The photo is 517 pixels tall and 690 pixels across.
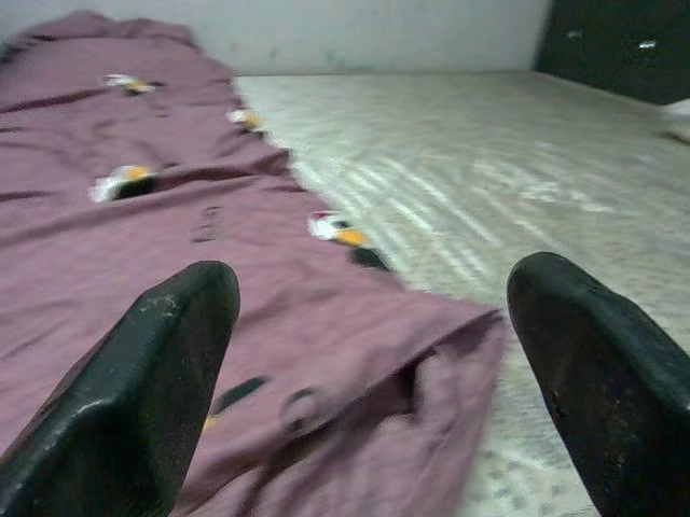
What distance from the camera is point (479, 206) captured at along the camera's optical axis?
0.665 m

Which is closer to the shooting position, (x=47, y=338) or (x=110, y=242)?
(x=47, y=338)

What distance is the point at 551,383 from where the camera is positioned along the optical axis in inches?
3.32

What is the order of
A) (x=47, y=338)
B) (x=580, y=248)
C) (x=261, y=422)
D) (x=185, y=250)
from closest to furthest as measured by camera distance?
(x=261, y=422) → (x=47, y=338) → (x=185, y=250) → (x=580, y=248)

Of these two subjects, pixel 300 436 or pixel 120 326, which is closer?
pixel 120 326

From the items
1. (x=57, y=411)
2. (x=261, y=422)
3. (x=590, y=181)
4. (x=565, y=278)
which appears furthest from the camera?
(x=590, y=181)

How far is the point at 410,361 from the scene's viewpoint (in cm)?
27.9

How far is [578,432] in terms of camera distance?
0.248ft

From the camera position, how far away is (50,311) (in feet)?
1.240

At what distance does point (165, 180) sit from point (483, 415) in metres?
0.494

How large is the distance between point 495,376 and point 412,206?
39.8 cm

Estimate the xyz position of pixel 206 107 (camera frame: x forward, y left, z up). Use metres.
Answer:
(0.858, 0.276, 0.296)

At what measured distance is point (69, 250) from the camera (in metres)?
0.457

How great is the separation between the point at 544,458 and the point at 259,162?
0.499 m

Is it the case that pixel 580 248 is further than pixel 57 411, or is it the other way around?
pixel 580 248

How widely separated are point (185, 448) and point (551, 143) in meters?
1.030

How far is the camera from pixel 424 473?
237 mm

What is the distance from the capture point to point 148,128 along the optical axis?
766 mm

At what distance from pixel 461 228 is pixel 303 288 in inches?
11.04

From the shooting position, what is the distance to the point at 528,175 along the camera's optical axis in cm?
78.5

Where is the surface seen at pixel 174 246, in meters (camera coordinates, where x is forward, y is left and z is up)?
(0.475, 0.188, 0.013)

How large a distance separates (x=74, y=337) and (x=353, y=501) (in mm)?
264

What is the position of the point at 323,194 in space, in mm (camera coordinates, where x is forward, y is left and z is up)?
(666, 36, 96)
